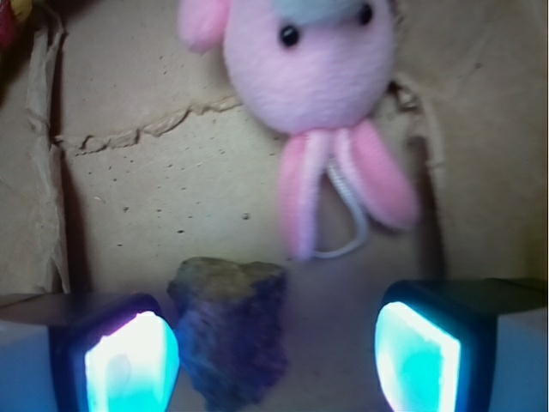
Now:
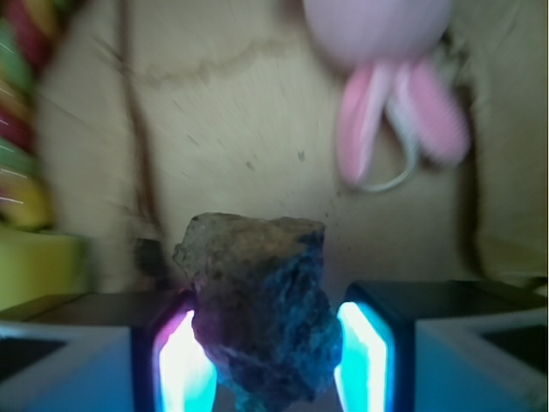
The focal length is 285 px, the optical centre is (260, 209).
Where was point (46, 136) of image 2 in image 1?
out of view
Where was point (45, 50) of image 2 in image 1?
out of view
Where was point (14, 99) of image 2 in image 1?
out of view
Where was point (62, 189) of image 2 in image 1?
out of view
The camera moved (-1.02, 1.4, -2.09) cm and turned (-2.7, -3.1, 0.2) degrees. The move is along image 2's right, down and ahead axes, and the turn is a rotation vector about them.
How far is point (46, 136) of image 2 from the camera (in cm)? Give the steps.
Same point in image 1: out of view, so can't triangulate
Estimated depth ≈ 10.7 cm
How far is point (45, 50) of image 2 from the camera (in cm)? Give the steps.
Same point in image 1: out of view, so can't triangulate
Estimated depth ≈ 9.6 cm
